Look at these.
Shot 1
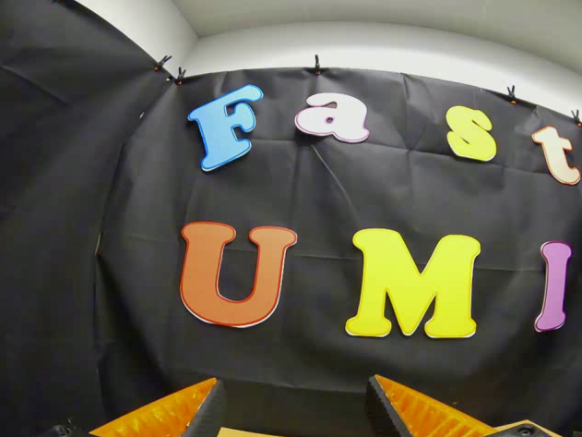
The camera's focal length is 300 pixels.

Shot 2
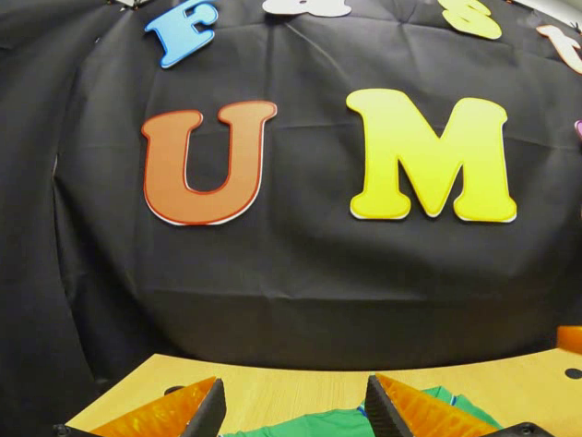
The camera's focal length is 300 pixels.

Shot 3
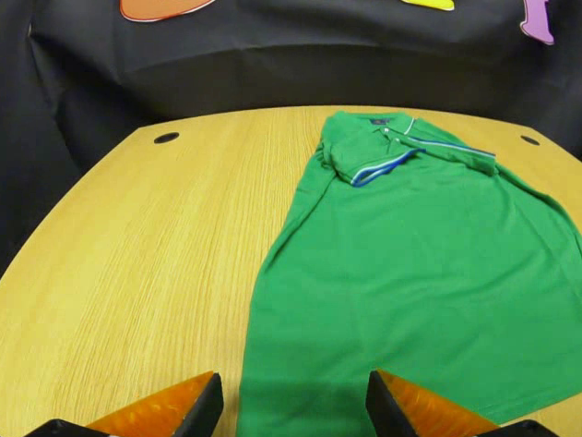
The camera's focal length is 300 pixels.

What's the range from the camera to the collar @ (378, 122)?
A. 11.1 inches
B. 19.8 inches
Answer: B.
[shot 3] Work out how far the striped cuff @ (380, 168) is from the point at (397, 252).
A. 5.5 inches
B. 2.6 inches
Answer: A.
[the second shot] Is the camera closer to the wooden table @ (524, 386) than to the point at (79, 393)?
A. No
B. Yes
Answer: B.
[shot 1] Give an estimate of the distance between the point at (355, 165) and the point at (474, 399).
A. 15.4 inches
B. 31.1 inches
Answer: B.
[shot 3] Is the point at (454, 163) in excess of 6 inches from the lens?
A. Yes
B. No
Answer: A.
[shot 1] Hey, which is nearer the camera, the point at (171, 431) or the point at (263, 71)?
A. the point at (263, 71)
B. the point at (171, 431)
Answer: B.
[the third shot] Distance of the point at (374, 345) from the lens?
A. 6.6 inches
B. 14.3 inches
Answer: A.
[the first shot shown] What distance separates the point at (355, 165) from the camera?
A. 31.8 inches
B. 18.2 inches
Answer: A.
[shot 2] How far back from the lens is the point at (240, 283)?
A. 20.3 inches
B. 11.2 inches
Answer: A.
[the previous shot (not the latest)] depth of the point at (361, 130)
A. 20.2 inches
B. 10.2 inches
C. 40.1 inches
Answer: A.
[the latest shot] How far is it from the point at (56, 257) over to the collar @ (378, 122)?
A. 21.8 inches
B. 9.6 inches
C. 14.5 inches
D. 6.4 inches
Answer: A.
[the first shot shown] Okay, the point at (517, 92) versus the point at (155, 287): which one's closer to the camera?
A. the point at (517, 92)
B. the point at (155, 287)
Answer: B.
